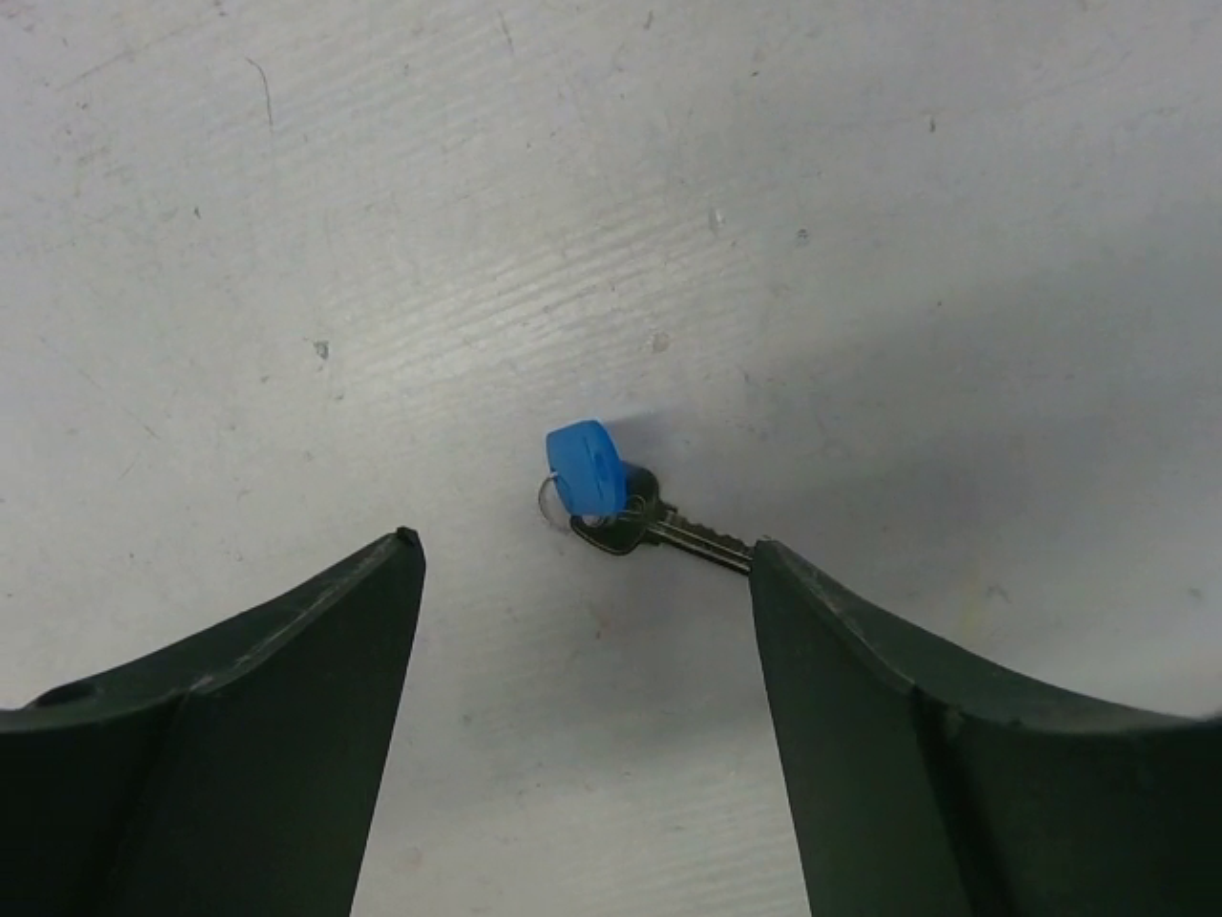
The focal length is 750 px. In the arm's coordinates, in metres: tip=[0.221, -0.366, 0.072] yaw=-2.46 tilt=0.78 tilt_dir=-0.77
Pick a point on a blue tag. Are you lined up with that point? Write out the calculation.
Blue tag: pixel (583, 459)
Spot straight below the gripper: (603, 524)
Gap right in the image ≈ -0.004 m
Gap up in the image ≈ 0.016 m
Image right, in the arm's axes = (cos(yaw), sin(yaw)) = (cos(-2.46), sin(-2.46)) = (-0.777, -0.630)
Image up, in the arm's axes = (-sin(yaw), cos(yaw)) = (0.630, -0.777)
Move = gap right · image right + gap up · image up = -0.004 · (-0.777, -0.630) + 0.016 · (0.630, -0.777) = (0.013, -0.010) m
New position = tip + move = (0.221, -0.366) + (0.013, -0.010) = (0.234, -0.376) m
Distance to move = √(0.013² + (-0.010)²) = 0.016 m
Lined up (within 0.02 m)? 0.016 < 0.02, so yes
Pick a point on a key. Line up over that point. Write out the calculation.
Key: pixel (652, 520)
Spot straight below the gripper: (603, 524)
Gap right in the image ≈ 0.010 m
Gap up in the image ≈ -0.003 m
Image right, in the arm's axes = (cos(yaw), sin(yaw)) = (cos(-2.46), sin(-2.46)) = (-0.777, -0.630)
Image up, in the arm's axes = (-sin(yaw), cos(yaw)) = (0.630, -0.777)
Move = gap right · image right + gap up · image up = 0.010 · (-0.777, -0.630) + (-0.003) · (0.630, -0.777) = (-0.010, -0.004) m
New position = tip + move = (0.221, -0.366) + (-0.010, -0.004) = (0.211, -0.370) m
Distance to move = √((-0.010)² + (-0.004)²) = 0.011 m
Lined up already (within 0.02 m)? 0.011 < 0.02, so yes
